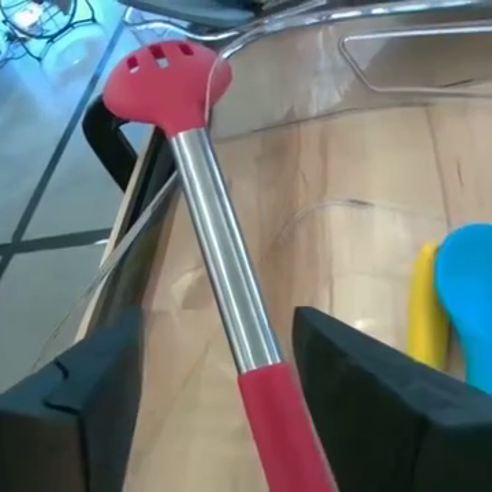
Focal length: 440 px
### Does the yellow spoon sit on the left-hand side of the gripper in this picture?
no

### Distance between end-effector fingertips and the metal shaft? Tell me briefly.
About 7.6 cm.

### Measured only along the gripper's pointing direction, how far away from the fingertips is the yellow spoon? Tell me briefly.
Approx. 6.7 cm.

